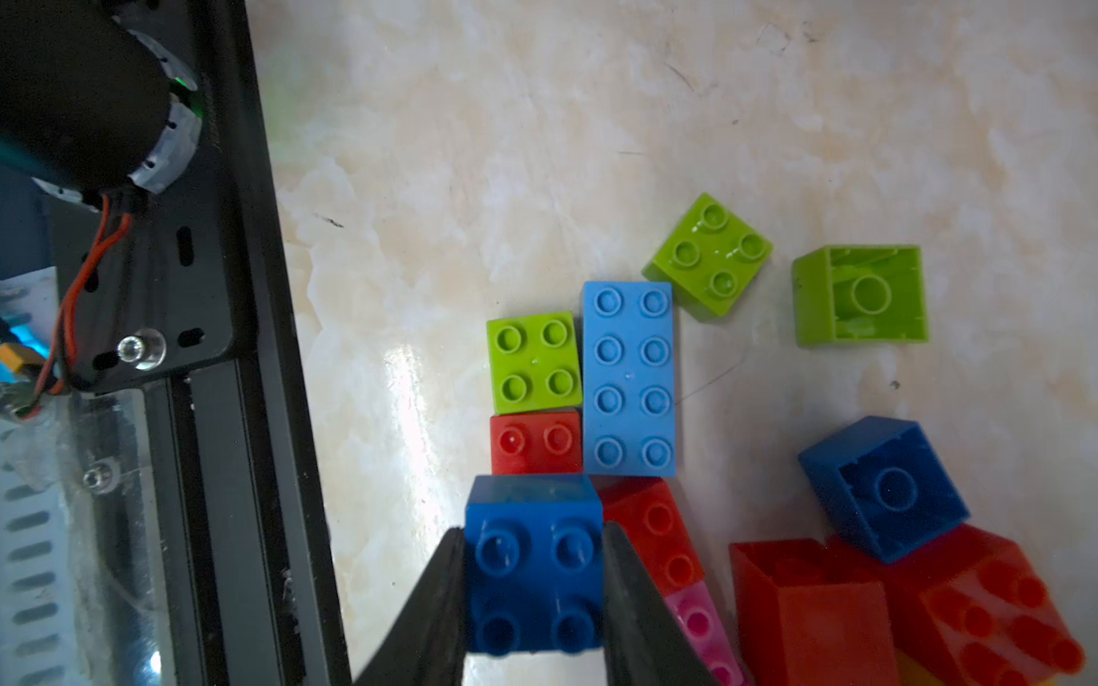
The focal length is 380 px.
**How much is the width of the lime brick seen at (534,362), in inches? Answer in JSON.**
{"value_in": 1.2}

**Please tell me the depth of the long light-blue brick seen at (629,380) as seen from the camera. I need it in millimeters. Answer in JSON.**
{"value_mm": 134}

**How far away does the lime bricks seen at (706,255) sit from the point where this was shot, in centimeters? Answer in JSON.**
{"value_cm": 13.9}

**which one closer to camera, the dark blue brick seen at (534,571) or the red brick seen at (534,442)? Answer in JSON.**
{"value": "dark blue brick"}

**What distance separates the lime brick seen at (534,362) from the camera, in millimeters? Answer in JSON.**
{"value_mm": 136}

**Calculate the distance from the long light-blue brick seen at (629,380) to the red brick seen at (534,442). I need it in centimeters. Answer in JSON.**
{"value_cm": 3.9}

